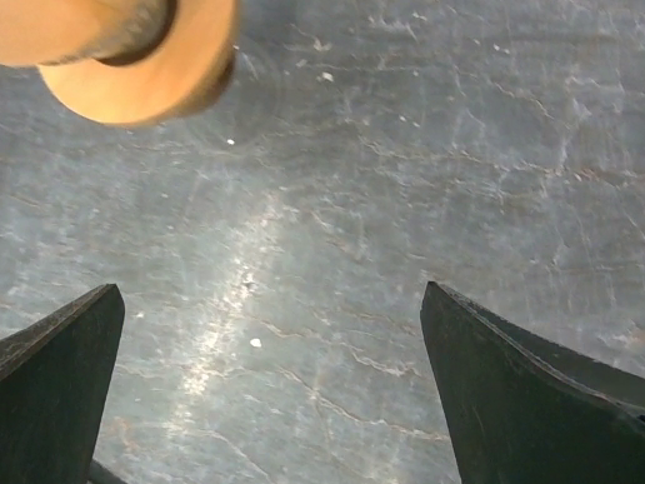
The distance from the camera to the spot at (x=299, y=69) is 40.3 centimetres.
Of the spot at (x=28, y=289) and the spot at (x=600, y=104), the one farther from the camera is the spot at (x=28, y=289).
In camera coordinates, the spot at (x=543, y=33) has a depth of 37.0 centimetres.
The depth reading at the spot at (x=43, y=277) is 44.1 centimetres.
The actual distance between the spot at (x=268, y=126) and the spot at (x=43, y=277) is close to 23.2 centimetres.
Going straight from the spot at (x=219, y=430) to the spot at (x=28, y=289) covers 20.6 centimetres.
